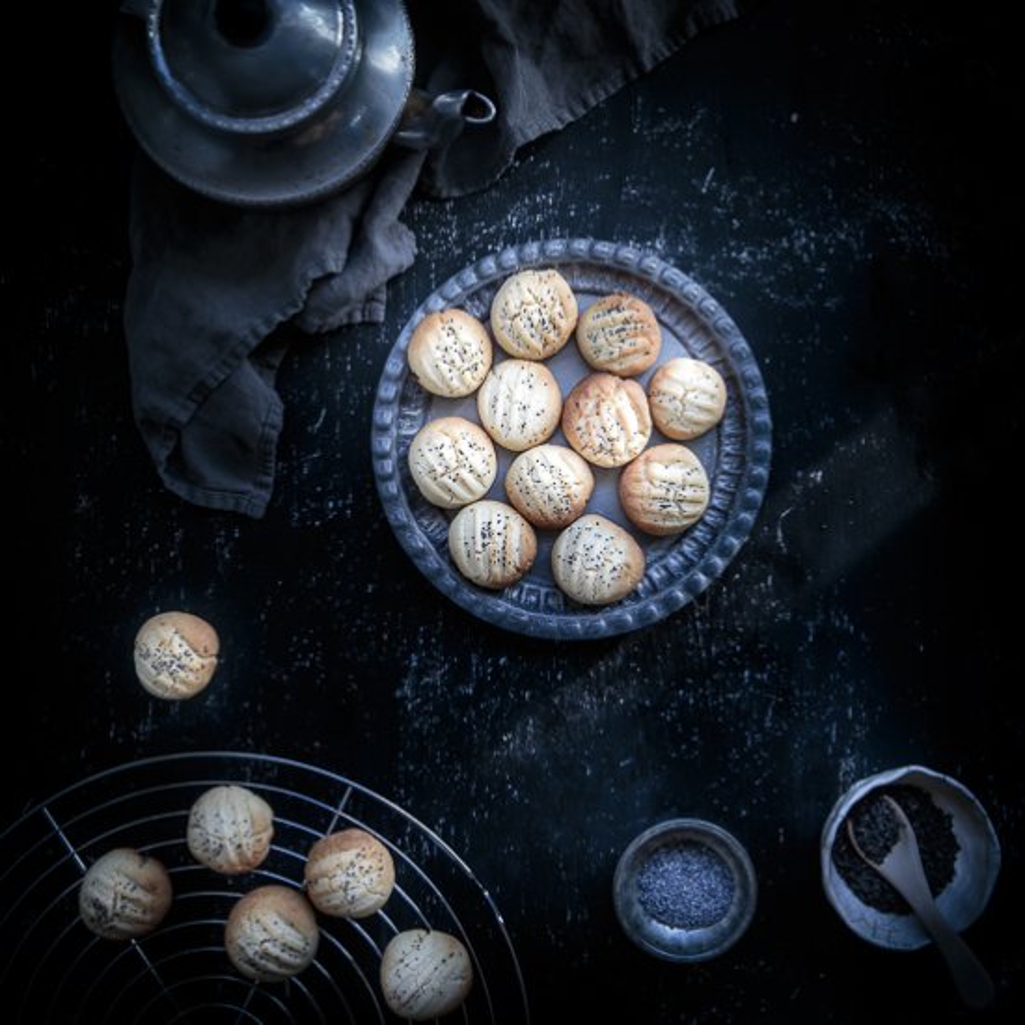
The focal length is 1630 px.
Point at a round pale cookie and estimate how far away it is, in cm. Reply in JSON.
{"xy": [597, 561], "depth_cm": 80.6}
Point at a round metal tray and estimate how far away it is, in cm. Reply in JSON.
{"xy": [716, 448], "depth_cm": 83.8}
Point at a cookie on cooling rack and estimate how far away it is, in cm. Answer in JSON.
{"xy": [123, 895], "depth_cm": 81.6}
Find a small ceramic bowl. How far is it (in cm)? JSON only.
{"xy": [966, 861], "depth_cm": 83.7}
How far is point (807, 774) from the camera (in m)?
0.849
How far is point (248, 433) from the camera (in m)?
0.846
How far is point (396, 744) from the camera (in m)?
0.856
